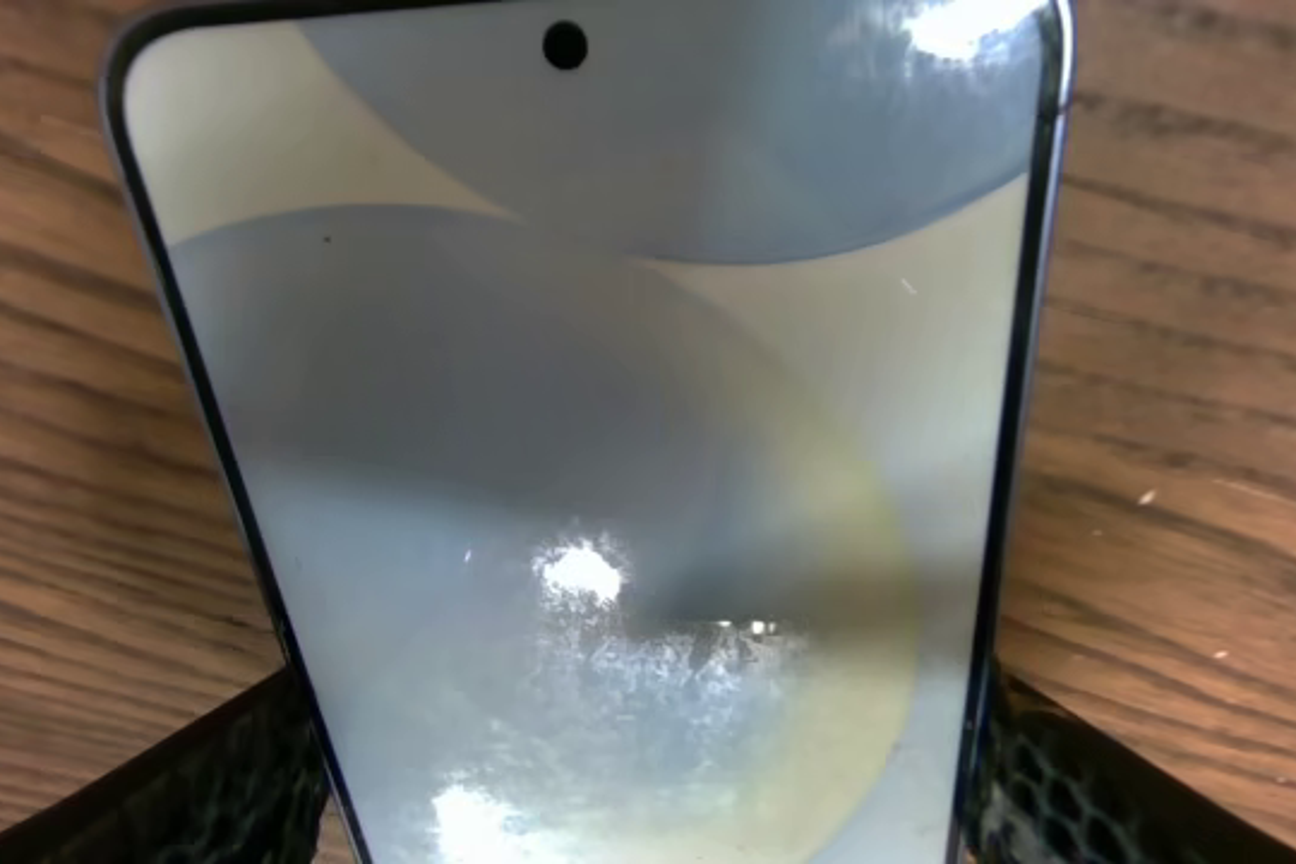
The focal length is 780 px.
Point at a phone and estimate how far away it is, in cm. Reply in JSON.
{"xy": [598, 250], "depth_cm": 6.5}
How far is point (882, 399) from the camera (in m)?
0.070
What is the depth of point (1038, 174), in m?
0.062
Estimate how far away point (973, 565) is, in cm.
7.7
